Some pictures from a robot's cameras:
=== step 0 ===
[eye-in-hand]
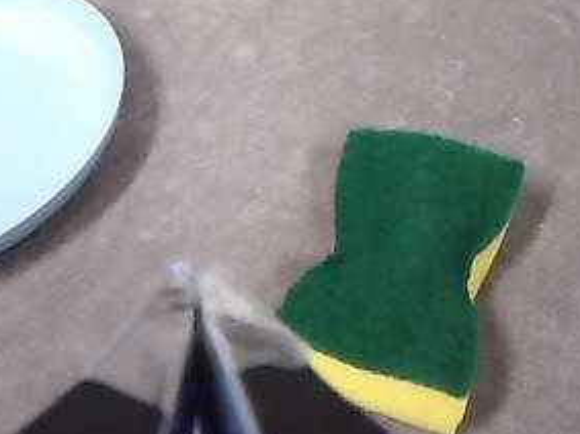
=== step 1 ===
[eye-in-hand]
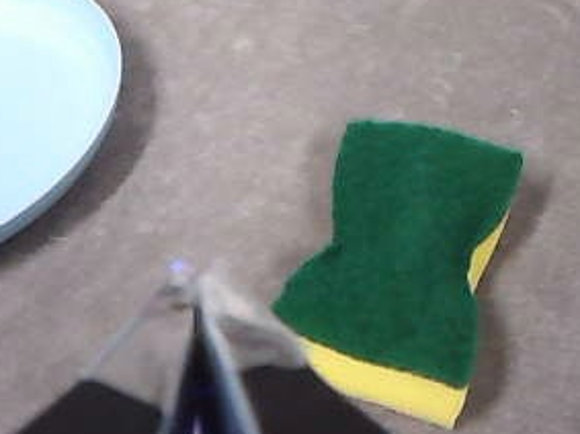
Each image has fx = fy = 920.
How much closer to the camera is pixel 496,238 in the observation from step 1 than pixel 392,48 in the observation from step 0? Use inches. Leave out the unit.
3.7
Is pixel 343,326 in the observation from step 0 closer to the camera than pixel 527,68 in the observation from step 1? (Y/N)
Y
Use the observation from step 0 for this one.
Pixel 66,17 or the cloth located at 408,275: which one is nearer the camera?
cloth located at 408,275
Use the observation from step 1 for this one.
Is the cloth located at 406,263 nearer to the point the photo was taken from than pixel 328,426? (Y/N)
N
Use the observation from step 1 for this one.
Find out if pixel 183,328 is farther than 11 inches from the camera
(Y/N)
N
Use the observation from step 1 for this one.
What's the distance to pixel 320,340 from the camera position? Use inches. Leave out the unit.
12.2
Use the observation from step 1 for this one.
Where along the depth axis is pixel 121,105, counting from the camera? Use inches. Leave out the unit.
17.1
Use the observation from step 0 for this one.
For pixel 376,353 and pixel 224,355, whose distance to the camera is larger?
pixel 376,353
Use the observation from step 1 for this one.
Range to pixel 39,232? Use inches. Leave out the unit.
15.3
